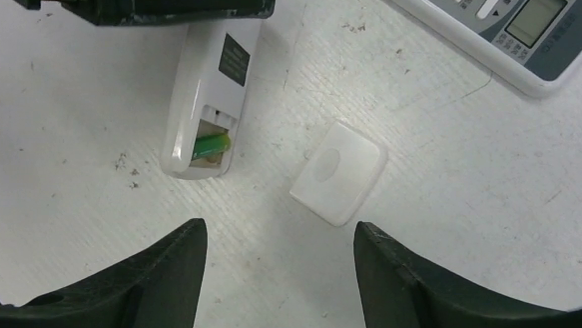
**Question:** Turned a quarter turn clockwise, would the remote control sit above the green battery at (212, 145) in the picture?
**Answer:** no

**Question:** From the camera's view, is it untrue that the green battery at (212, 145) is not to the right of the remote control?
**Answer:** no

